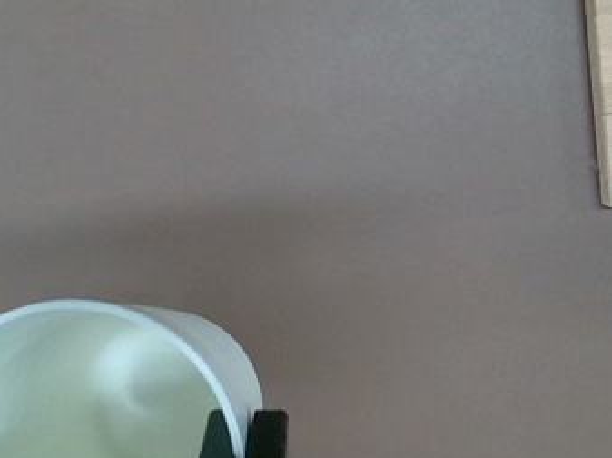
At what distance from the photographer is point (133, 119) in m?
0.428

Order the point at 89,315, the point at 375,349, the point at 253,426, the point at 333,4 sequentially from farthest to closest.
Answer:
the point at 375,349 → the point at 333,4 → the point at 89,315 → the point at 253,426

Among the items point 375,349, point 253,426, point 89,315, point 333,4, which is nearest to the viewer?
point 253,426

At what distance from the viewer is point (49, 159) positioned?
434 millimetres

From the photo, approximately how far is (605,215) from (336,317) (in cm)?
17.3

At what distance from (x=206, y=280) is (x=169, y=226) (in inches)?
1.61

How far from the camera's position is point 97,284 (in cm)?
44.5

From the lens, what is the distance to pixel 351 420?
1.479ft

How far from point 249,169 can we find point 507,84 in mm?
162

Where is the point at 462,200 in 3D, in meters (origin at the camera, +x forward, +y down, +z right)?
(0.426, -0.017, 0.094)

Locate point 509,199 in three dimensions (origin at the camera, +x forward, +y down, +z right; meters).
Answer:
(0.425, -0.018, 0.122)

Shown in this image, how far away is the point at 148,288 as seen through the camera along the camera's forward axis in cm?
44.4

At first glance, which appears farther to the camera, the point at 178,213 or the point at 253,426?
the point at 178,213

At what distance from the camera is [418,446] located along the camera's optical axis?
451 mm

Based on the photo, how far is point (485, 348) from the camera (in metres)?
0.440

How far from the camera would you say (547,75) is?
16.25 inches

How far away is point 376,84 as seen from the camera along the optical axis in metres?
0.418

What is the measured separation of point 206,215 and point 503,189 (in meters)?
0.182

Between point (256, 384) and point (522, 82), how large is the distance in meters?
0.286

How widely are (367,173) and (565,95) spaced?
12.5cm

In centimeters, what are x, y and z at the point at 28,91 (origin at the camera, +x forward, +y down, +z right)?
(42.8, -8.5, -17.3)

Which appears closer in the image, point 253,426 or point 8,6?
point 253,426
